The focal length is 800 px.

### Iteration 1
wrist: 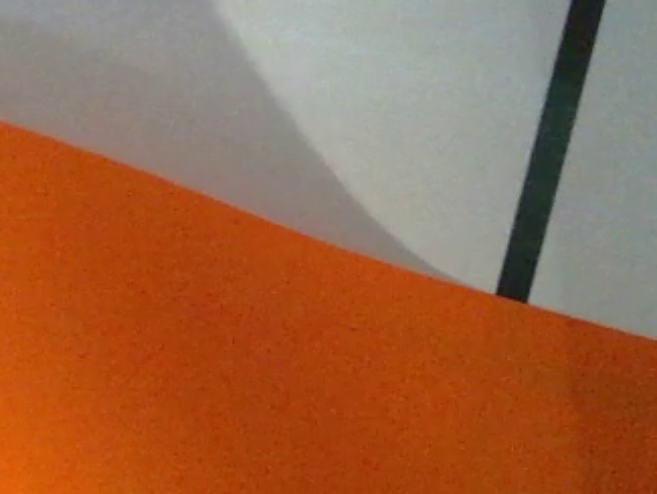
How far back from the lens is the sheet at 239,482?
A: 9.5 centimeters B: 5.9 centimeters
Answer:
A
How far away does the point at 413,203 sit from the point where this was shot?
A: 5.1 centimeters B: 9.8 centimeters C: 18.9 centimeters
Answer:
B
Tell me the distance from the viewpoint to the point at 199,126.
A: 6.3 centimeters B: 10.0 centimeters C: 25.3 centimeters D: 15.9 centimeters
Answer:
B
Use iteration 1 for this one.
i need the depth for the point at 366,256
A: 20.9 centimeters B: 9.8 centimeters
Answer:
B

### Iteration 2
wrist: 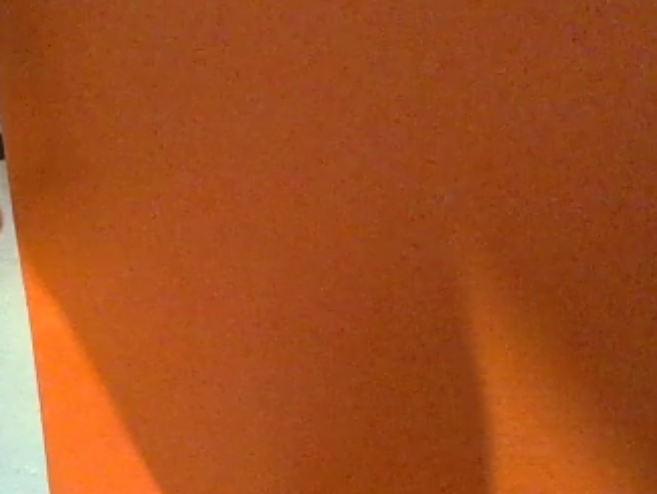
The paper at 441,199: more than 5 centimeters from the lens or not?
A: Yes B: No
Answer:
A
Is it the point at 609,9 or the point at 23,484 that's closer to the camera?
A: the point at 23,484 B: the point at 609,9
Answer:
B

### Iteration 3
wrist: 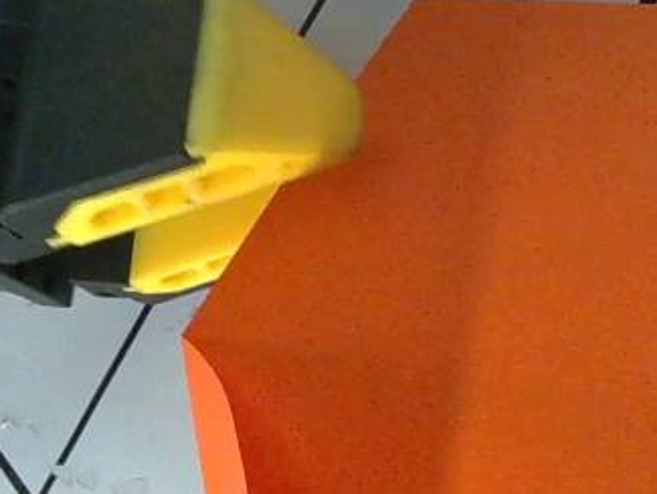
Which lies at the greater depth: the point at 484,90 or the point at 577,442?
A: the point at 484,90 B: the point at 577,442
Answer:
A

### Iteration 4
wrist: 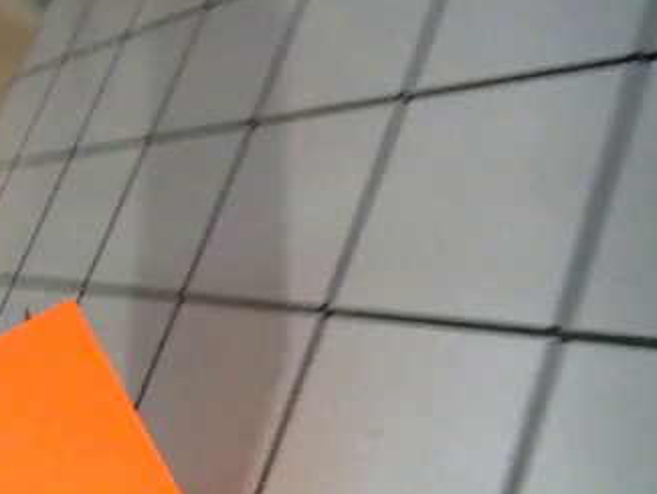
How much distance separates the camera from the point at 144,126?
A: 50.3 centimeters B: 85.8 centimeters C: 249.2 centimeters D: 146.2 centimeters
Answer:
A
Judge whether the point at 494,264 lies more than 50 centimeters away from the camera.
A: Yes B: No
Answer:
B
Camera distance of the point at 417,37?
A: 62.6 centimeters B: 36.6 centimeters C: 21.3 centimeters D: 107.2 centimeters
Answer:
B

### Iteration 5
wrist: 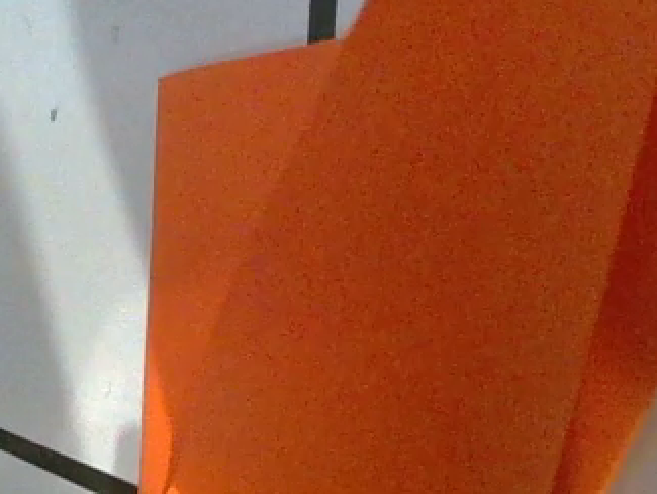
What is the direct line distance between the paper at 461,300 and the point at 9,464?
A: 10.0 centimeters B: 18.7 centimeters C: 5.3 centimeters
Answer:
A
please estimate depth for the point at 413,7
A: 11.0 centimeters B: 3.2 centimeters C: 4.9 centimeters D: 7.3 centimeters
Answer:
D
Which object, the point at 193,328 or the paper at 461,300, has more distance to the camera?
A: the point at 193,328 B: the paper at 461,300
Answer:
A
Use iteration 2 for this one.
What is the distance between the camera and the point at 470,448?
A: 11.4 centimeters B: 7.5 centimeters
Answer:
B
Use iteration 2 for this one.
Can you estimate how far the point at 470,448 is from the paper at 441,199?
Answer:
2.3 centimeters.
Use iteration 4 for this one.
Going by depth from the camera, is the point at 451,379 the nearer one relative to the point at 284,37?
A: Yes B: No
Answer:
A
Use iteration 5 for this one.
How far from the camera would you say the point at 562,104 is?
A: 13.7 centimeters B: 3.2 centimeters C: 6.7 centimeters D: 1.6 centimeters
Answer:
C
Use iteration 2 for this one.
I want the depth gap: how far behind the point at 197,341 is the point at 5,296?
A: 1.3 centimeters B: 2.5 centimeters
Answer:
B
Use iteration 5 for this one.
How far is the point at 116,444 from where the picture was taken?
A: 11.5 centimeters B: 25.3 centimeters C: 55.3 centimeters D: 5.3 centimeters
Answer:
A
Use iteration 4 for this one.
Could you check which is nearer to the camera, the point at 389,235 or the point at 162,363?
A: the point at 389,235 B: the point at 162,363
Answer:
A
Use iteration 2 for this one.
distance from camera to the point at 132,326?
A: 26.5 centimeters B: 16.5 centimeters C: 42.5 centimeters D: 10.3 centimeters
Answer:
D
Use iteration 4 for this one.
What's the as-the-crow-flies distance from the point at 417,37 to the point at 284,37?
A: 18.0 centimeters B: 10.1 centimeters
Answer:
B
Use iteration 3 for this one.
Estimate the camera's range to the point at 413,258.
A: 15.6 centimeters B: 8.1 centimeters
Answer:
A
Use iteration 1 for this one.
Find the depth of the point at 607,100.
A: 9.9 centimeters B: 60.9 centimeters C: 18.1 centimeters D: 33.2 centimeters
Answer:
A
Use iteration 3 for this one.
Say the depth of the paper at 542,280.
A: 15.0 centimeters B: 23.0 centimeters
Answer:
A
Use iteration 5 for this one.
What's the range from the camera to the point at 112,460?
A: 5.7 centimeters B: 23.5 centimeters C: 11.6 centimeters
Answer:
C
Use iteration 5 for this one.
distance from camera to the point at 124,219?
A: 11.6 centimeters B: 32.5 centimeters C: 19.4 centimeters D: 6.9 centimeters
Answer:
A
